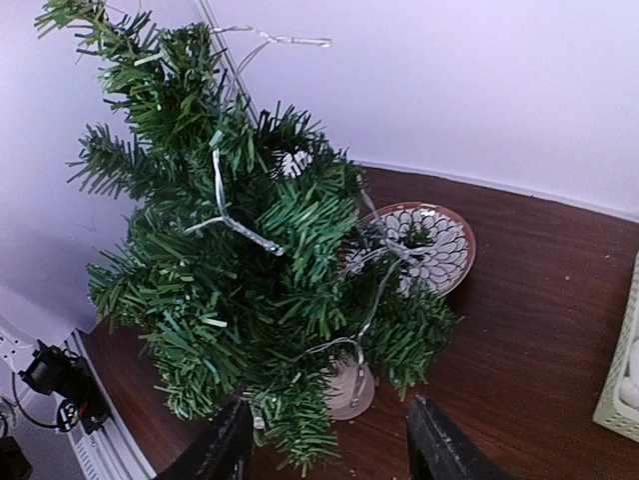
Since the tree @ (232, 310) won't move, the flower-patterned plate @ (446, 259) must go to the left in the image to meet it.
Pushing the flower-patterned plate @ (446, 259) to the tree @ (232, 310) moves it, in depth from the camera, closer
